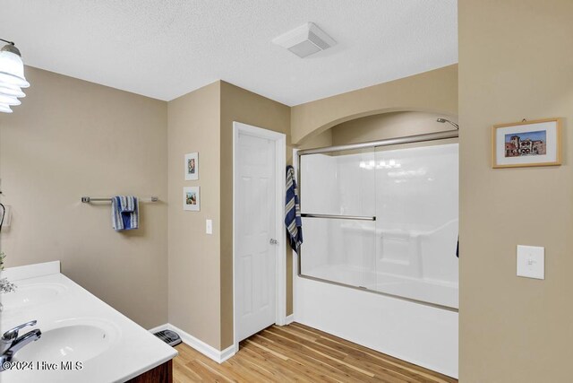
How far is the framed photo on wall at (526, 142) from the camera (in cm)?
116.1
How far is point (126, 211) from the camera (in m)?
2.689
